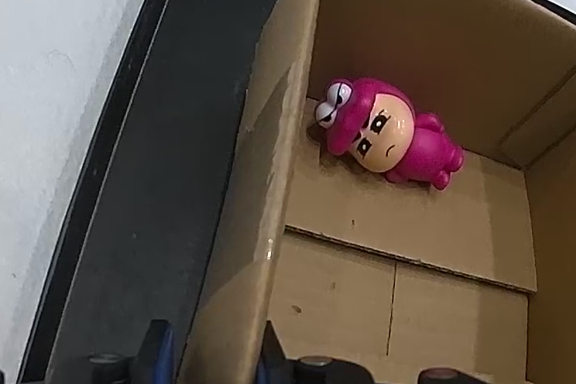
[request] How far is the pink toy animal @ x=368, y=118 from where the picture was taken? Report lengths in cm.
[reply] Estimated at 20.1 cm.
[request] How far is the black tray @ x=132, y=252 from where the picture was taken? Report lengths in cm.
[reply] Estimated at 20.3 cm.
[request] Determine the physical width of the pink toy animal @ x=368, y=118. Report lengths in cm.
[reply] 3.1 cm wide.
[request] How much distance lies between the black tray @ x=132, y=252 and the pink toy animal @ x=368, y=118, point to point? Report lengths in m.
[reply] 0.097 m or so.
